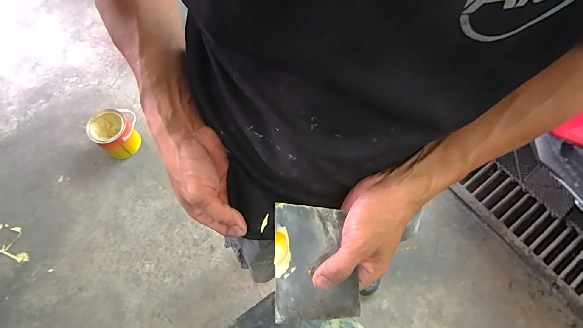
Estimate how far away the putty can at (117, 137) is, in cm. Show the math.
Edge pixels: (86, 134), (140, 134)
Physical size ≈ 23.6 cm
Size in the image = 140 − 86 = 54 px
Focal length ≈ 310 px
Distance from the camera = focal length × physical size / size in the image = 310 × 23.6 / 54 = 135.5 cm
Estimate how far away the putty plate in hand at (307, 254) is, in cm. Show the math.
Edge pixels: (313, 206), (313, 320)
Physical size ≈ 11.9 cm
Size in the image = 320 − 206 = 114 px
Distance from the camera = focal length × physical size / size in the image = 310 × 11.9 / 114 = 32.4 cm
